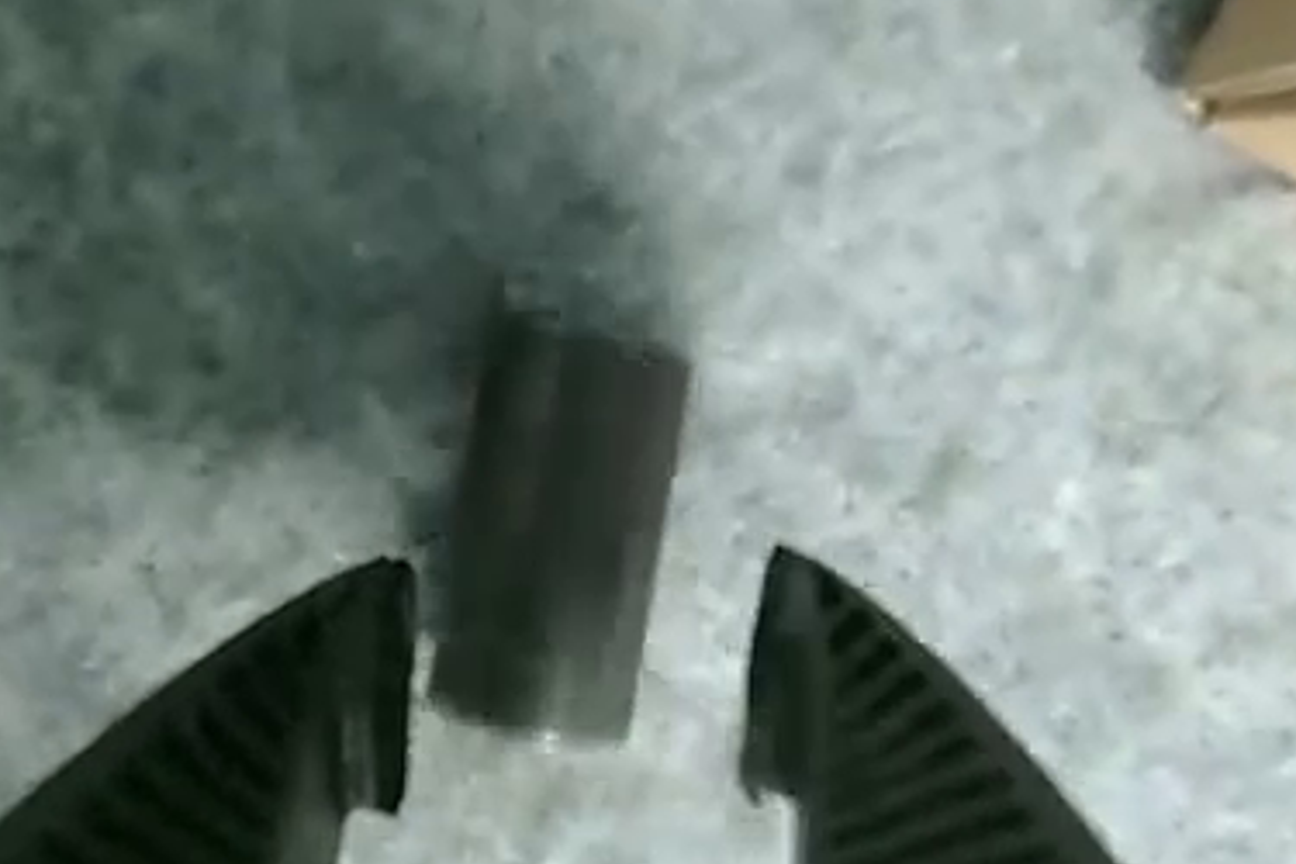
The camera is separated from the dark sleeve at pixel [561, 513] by 0.130 m.
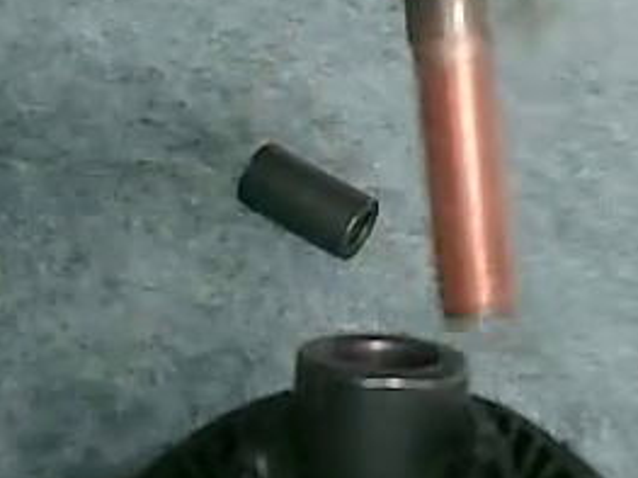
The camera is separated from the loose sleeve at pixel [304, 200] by 0.279 m.
